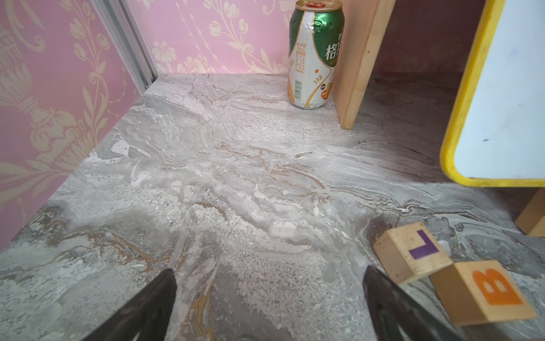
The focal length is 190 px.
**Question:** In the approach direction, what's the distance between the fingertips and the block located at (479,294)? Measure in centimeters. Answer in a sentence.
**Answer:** Counting only the direction the gripper points, the block located at (479,294) is ahead of the jaw tips by 0.7 cm.

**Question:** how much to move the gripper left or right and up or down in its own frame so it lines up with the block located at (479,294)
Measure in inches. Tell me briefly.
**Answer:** Go 4.9 in right and 1.0 in down.

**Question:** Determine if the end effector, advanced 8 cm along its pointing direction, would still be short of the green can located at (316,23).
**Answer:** yes

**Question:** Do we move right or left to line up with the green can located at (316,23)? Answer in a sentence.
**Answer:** In this image, the green can located at (316,23) sits on the gripper's right.

